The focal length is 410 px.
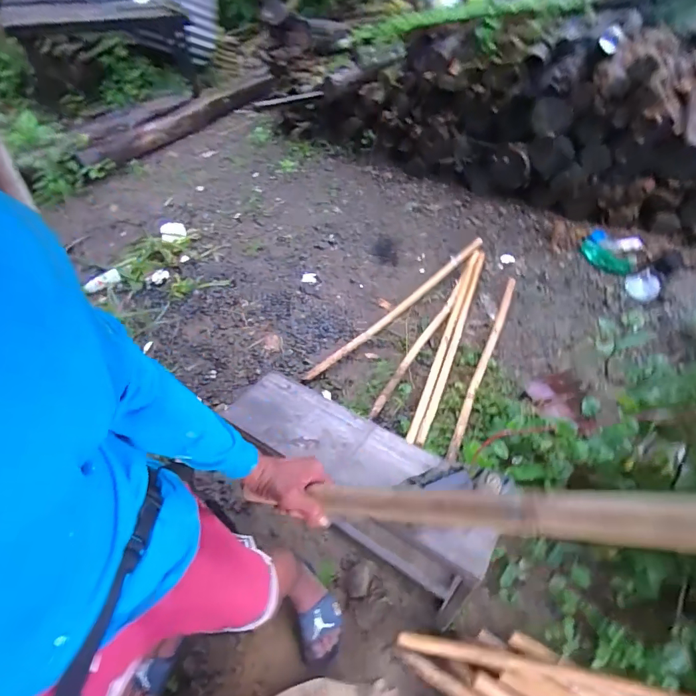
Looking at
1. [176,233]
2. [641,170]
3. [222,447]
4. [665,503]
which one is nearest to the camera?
[665,503]

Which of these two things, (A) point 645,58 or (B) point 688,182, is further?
(B) point 688,182

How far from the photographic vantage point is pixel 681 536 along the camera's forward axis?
30.2 cm

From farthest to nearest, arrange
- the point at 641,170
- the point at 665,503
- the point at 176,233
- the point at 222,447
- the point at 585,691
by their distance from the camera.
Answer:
the point at 176,233 → the point at 641,170 → the point at 585,691 → the point at 222,447 → the point at 665,503

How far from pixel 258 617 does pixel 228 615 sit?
6.5cm

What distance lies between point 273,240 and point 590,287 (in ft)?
5.415

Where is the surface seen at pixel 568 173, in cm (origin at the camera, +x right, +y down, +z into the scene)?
(107.3, -85.3, 201.3)

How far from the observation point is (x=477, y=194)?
244.3cm

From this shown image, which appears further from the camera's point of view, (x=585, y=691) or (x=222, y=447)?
(x=585, y=691)

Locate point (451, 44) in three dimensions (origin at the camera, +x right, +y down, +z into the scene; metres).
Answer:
(0.539, -1.574, 2.143)

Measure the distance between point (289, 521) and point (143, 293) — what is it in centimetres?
142.8

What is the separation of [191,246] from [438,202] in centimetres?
146.1

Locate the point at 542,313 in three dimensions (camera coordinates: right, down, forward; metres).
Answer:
(0.880, -0.157, 1.863)

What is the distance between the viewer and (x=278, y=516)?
1.282 meters

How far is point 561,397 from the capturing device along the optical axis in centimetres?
150.4

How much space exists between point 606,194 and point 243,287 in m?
1.891

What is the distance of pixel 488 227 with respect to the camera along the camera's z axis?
2306 millimetres

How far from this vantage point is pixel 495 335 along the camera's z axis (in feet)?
5.693

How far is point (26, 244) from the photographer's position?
218 millimetres

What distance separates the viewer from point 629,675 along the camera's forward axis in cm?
94.2

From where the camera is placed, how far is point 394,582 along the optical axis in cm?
116.0

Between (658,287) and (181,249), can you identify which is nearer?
(658,287)

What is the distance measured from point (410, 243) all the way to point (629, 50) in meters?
1.178
